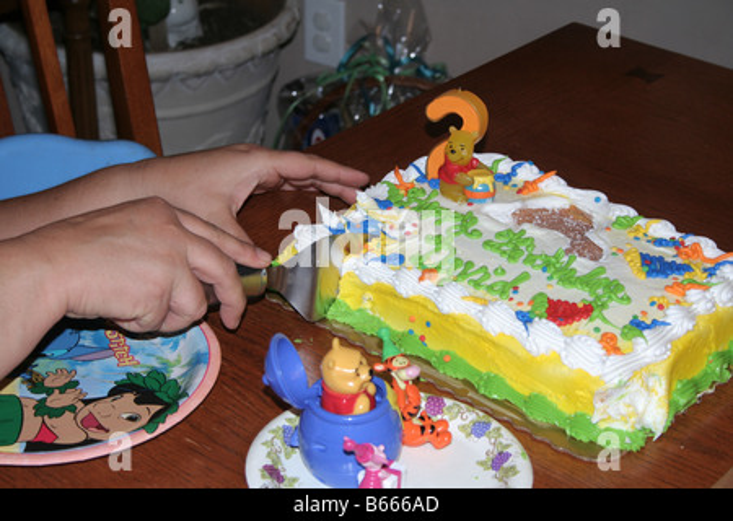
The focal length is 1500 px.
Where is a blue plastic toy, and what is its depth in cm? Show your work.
Position in the image: (329, 424)
Edges: (266, 359), (395, 459)
Span in pixels = sqrt((395 - 266)**2 + (459 - 359)**2) = 163 px
Physical span ~ 9.7 cm
Depth = focal length * physical span / span in pixels = 1500 * 9.7 / 163 = 89.3 cm
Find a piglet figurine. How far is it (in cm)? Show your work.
Position in the image: (372, 464)
Edges: (346, 437), (398, 487)
Span in pixels = sqrt((398 - 346)**2 + (487 - 437)**2) = 72 px
Physical span ~ 4.2 cm
Depth = focal length * physical span / span in pixels = 1500 * 4.2 / 72 = 87.5 cm
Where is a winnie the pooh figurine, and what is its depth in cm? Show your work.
Position in the image: (346, 381)
Edges: (337, 339), (354, 414)
Span in pixels = sqrt((354 - 337)**2 + (414 - 339)**2) = 77 px
Physical span ~ 4.5 cm
Depth = focal length * physical span / span in pixels = 1500 * 4.5 / 77 = 87.7 cm
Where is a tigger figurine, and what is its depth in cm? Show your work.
Position in the image: (411, 399)
Edges: (378, 331), (437, 448)
Span in pixels = sqrt((437 - 378)**2 + (448 - 331)**2) = 131 px
Physical span ~ 8.1 cm
Depth = focal length * physical span / span in pixels = 1500 * 8.1 / 131 = 92.7 cm
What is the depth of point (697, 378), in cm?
98.3
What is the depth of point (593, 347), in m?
0.939
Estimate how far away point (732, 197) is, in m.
1.208
